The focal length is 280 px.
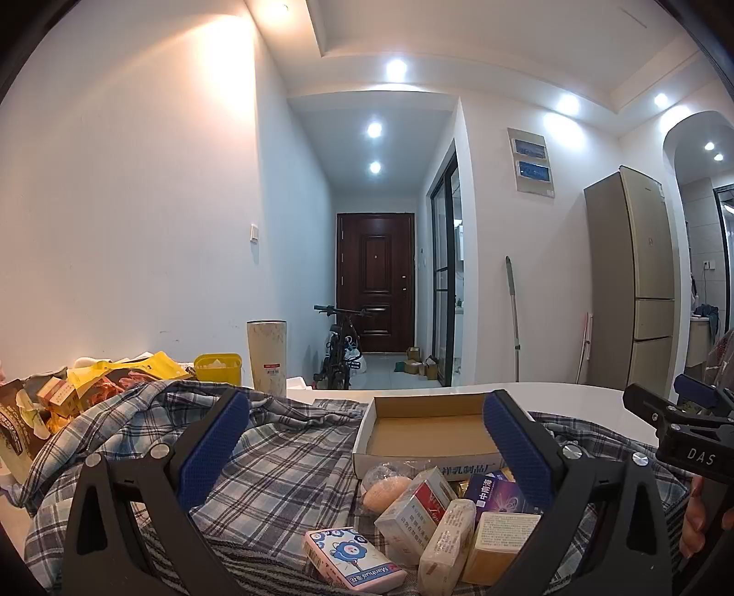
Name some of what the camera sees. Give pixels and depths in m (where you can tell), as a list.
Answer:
- yellow tub (218, 367)
- purple pack (498, 495): 0.194 m
- empty shallow cardboard box (429, 433): 0.393 m
- red-and-white pack (415, 509): 0.186 m
- tall speckled cup (267, 355): 0.512 m
- pink-and-blue pack (353, 557)

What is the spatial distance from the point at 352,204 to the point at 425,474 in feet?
14.369

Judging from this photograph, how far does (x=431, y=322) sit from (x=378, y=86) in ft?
8.719

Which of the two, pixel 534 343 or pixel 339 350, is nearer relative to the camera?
pixel 534 343

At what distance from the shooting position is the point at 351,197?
13.762ft

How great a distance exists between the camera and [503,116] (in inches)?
59.20

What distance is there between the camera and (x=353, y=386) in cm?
289.1

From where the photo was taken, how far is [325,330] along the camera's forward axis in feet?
11.571

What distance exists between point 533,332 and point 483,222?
76.3 centimetres

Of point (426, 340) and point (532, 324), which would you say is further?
point (426, 340)

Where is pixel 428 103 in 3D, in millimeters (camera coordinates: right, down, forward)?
(462, -1549, 1674)

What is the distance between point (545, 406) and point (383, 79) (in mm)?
2108

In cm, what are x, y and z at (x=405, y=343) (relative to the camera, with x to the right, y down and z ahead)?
(59.4, 52.0, 431.6)

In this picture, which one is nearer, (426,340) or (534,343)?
(534,343)

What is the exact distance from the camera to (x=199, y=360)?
1.757ft

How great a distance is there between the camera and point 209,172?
89.4cm

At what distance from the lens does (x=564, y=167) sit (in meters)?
1.496

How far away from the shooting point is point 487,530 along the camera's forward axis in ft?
0.469
